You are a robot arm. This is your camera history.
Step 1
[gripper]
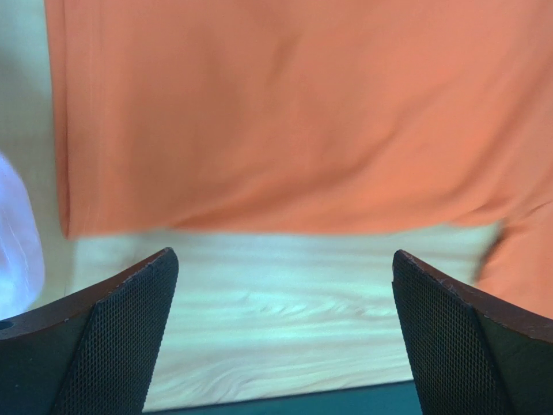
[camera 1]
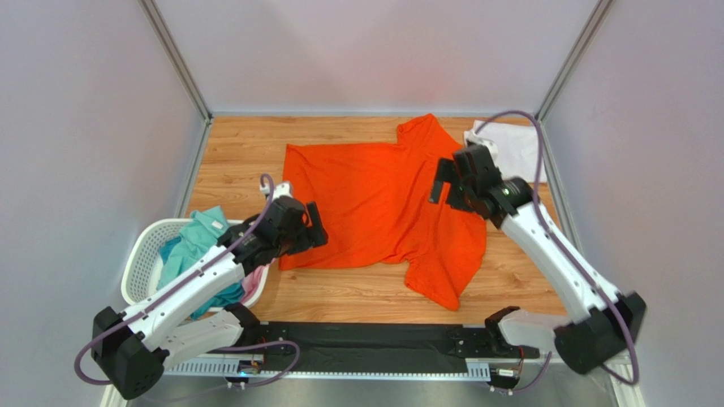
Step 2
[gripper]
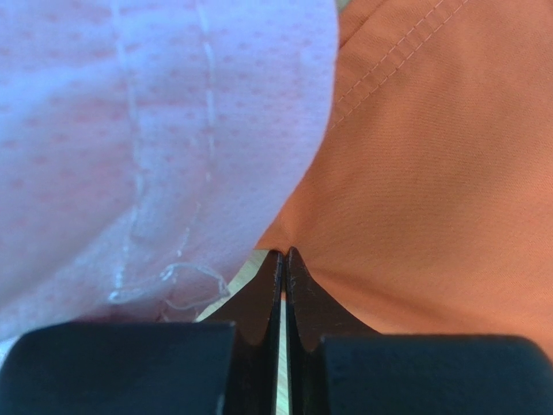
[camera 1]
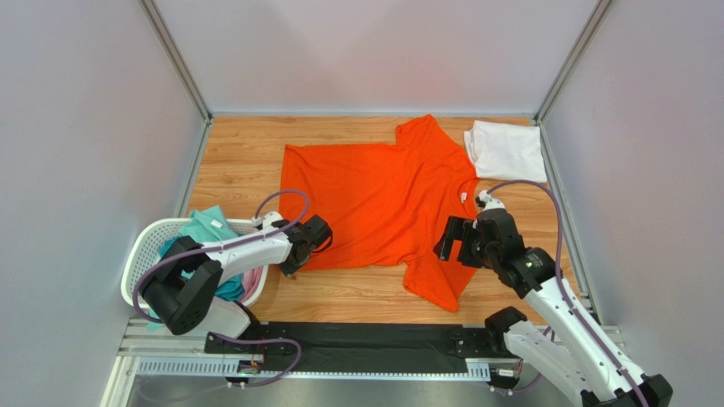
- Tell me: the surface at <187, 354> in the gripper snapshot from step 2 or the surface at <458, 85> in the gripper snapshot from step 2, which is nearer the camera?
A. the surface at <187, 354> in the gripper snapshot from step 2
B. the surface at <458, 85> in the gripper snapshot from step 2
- A. the surface at <187, 354> in the gripper snapshot from step 2
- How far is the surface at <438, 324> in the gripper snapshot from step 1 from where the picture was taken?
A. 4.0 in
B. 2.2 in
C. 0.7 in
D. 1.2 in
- A. 4.0 in
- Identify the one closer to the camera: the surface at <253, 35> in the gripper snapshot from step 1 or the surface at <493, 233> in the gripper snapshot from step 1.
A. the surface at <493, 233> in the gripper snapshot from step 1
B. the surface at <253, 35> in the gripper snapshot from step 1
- B. the surface at <253, 35> in the gripper snapshot from step 1
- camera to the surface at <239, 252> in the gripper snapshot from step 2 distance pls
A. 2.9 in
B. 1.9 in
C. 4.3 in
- C. 4.3 in
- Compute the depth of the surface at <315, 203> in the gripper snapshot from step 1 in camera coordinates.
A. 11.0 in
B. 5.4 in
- A. 11.0 in
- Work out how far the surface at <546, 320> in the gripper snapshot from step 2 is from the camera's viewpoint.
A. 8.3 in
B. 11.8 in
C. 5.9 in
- C. 5.9 in
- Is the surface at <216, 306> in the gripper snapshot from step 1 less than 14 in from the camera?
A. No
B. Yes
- B. Yes
